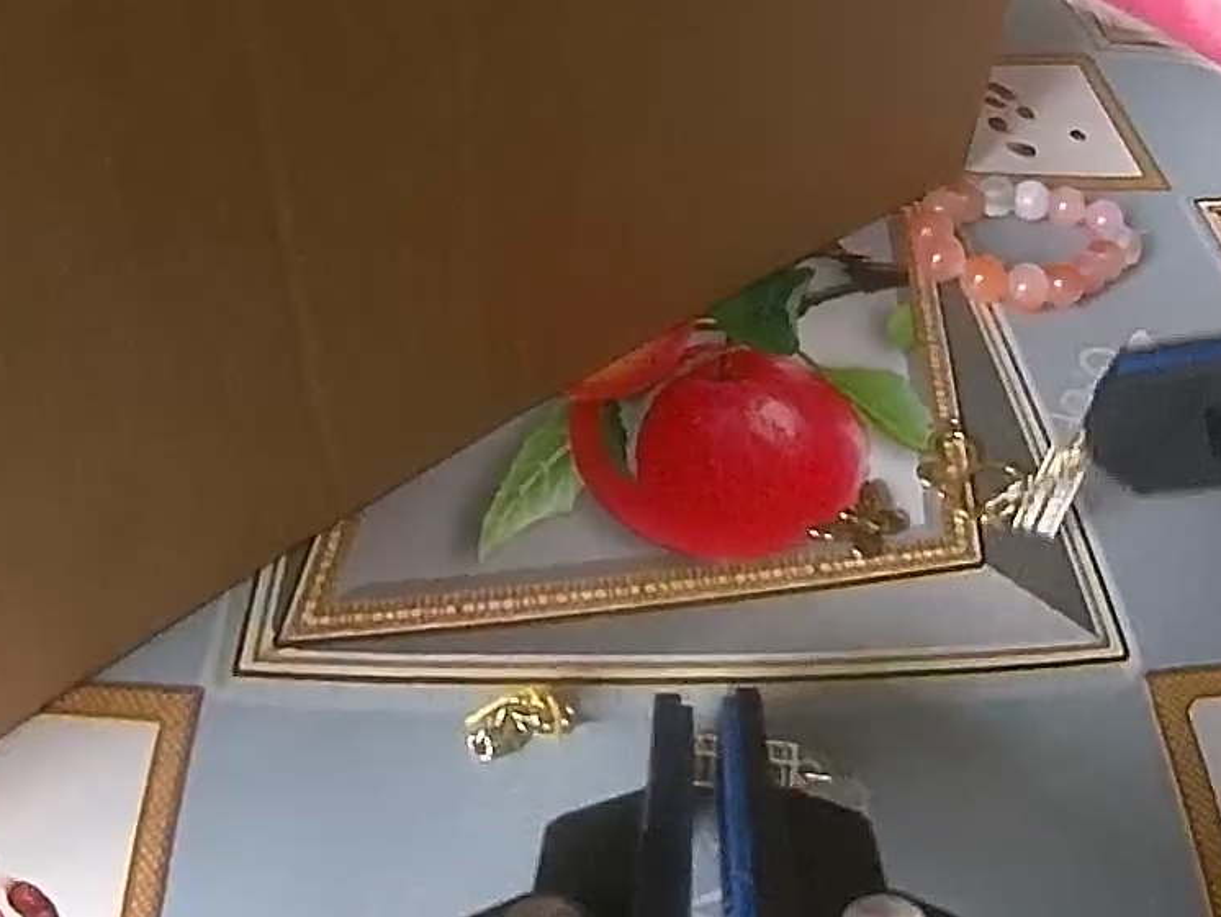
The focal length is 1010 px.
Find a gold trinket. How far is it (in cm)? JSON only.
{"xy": [518, 721], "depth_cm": 12.7}
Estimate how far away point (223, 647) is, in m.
0.131
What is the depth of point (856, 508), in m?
0.158
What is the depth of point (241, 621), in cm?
13.4
